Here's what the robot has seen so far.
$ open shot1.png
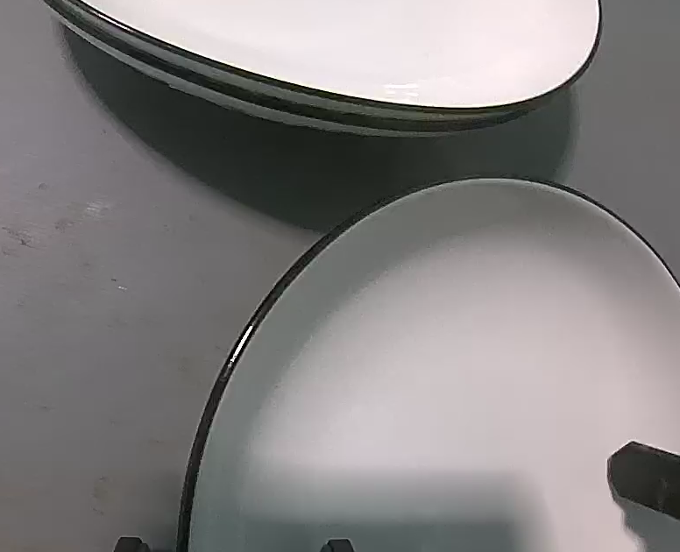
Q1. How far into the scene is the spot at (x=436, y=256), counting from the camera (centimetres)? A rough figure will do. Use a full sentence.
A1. The range from the camera to the spot at (x=436, y=256) is 13cm.

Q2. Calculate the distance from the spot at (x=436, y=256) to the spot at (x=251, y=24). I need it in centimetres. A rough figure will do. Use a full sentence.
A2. The direct distance between the spot at (x=436, y=256) and the spot at (x=251, y=24) works out to 8cm.

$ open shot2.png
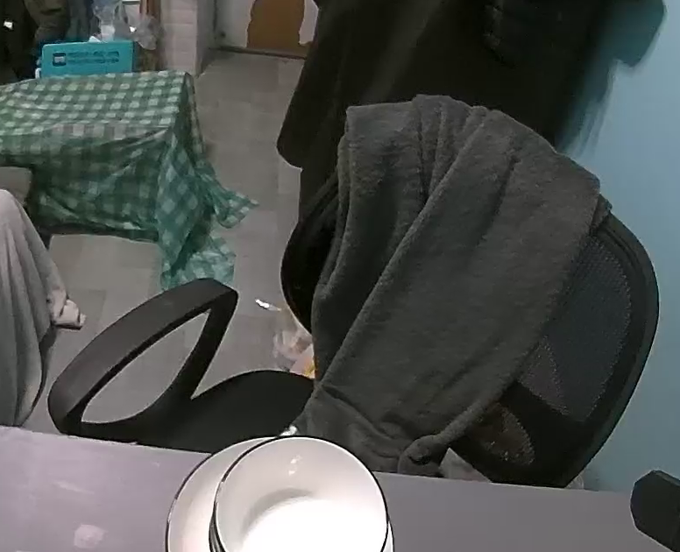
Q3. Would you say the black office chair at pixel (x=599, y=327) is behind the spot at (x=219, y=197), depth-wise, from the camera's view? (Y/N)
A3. N

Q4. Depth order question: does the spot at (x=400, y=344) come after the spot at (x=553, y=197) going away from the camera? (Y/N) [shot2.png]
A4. Y

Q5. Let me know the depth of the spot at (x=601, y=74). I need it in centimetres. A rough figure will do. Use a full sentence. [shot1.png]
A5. In camera coordinates, the spot at (x=601, y=74) has a depth of 20cm.

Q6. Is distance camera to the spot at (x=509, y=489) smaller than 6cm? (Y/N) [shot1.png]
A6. N

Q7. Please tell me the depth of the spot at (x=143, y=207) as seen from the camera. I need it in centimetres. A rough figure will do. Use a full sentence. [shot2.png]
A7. By my estimate, the spot at (x=143, y=207) is 146cm from the camera.

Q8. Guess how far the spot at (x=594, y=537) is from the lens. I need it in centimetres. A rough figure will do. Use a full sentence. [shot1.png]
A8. Seen from the camera, the spot at (x=594, y=537) lies at a depth of 14cm.

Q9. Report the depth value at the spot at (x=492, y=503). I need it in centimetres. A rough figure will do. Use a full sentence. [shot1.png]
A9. Relative to the camera, the spot at (x=492, y=503) sits at a depth of 13cm.

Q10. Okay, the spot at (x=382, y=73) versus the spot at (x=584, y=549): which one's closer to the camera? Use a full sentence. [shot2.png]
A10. Comparing the spot at (x=382, y=73) and the spot at (x=584, y=549), the smaller distance from the camera belongs to the spot at (x=584, y=549).

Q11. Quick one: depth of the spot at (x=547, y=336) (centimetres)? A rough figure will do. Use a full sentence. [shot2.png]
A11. From where the picture was taken, the spot at (x=547, y=336) is about 56cm away.

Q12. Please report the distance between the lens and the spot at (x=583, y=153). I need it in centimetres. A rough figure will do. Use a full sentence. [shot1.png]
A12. The distance from the camera to the spot at (x=583, y=153) is 19cm.

